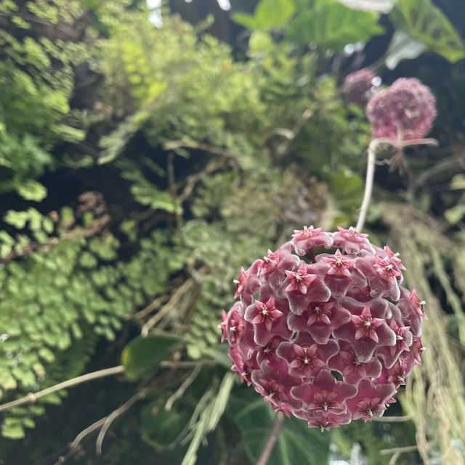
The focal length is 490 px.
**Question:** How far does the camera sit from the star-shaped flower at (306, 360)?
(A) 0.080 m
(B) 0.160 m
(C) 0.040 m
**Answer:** (B)

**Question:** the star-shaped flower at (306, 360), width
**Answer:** 0.012 m

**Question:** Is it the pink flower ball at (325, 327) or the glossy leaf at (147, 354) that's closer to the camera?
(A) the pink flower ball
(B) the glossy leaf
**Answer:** (A)

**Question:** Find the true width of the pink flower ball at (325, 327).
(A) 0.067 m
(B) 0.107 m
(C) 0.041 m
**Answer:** (A)

